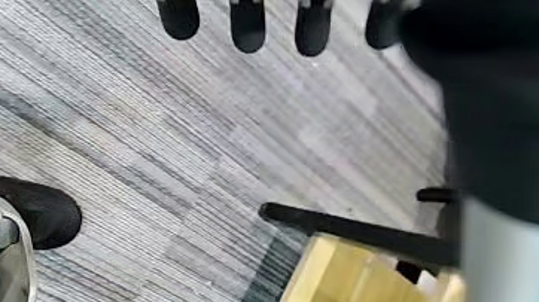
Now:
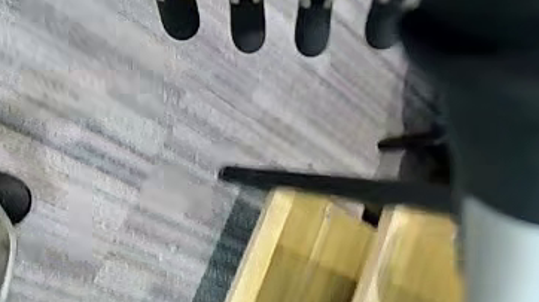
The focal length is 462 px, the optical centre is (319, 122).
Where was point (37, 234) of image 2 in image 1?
[82, 255]
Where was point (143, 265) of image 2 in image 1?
[178, 297]
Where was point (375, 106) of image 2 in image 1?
[417, 153]
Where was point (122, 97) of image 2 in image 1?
[177, 126]
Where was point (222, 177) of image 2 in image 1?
[263, 214]
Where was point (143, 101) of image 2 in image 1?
[196, 132]
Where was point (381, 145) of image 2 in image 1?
[421, 195]
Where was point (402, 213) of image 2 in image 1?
[460, 279]
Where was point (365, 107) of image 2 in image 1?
[407, 154]
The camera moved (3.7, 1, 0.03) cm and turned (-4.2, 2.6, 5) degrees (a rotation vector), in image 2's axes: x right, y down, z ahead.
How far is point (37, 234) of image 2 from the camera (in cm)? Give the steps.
Match in image 1: (82, 255)
Lens distortion: small
Without the rotation = (82, 255) rotated by (4.2, -2.6, -5) degrees = (71, 243)
Parallax in x = 71 - 37 = 34 px
Pixels from centre = 71 - 319 = -248 px
Depth = (focal length × move right - pixels from centre × move ahead) / parallax = (462 × 3.7 - (-248) × 0.03) / 34 = (1709.4 - (-7.44)) / 34 = 1716.84 / 34 = 50.5 cm
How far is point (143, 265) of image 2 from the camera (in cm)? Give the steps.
Match in image 1: (178, 297)
Lens distortion: small
Without the rotation = (178, 297) rotated by (4.2, -2.6, -5) degrees = (173, 274)
Parallax in x = 173 - 143 = 30 px
Pixels from centre = 173 - 319 = -146 px
Depth = (focal length × move right - pixels from centre × move ahead) / parallax = (462 × 3.7 - (-146) × 0.03) / 30 = (1709.4 - (-4.38)) / 30 = 1713.78 / 30 = 57.1 cm
